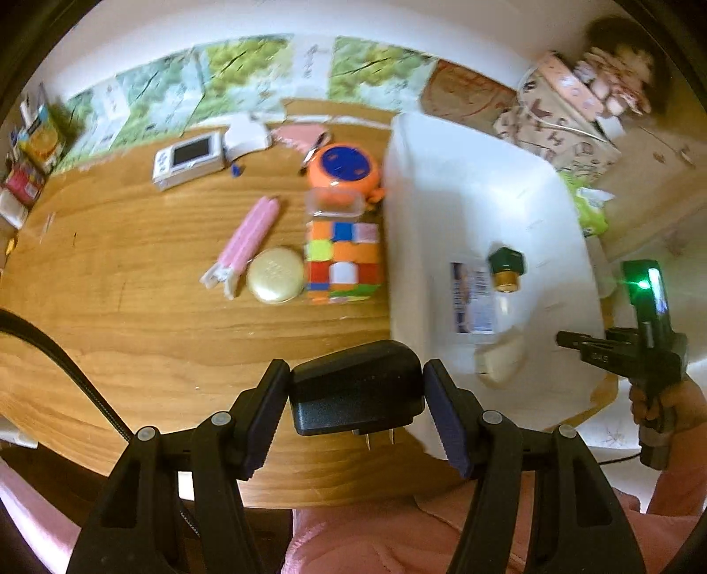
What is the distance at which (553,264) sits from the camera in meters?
0.28

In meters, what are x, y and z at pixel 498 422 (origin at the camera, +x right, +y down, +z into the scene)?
(0.043, 0.038, 0.067)

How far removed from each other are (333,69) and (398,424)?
1.477 ft

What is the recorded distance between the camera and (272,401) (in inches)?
3.45

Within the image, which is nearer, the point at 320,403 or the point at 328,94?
the point at 320,403

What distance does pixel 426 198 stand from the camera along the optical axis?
0.992 feet

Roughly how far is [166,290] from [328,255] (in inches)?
6.65

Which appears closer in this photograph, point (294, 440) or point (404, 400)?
point (404, 400)

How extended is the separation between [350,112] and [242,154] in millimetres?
170

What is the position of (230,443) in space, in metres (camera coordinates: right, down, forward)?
(-0.036, 0.043, 0.065)

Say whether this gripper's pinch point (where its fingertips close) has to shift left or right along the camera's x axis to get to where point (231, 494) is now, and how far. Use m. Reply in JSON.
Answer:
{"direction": "left", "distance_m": 0.028}

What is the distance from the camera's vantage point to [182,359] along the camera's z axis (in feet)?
0.69

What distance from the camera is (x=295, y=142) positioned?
282 mm

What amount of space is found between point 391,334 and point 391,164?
0.529 ft

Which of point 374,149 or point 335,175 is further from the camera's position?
point 374,149

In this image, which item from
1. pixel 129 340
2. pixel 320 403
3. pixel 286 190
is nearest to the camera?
pixel 320 403

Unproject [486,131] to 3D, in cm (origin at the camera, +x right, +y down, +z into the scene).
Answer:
(24.2, -30.0, 38.8)

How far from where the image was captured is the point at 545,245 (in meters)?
0.30

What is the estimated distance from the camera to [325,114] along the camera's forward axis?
32.4 centimetres

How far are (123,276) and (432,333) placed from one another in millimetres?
335

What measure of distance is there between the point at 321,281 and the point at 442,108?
0.41m

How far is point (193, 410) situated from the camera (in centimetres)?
19.8

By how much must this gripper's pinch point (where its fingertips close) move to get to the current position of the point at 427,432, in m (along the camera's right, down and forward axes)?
(0.048, 0.055, 0.026)

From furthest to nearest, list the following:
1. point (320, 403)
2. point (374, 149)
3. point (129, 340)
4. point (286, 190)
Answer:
1. point (374, 149)
2. point (286, 190)
3. point (129, 340)
4. point (320, 403)

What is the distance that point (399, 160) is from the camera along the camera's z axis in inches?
8.25

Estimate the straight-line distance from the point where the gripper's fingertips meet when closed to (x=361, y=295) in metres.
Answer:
0.11

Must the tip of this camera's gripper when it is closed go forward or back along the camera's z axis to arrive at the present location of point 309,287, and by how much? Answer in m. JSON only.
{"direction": "forward", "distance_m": 0.074}
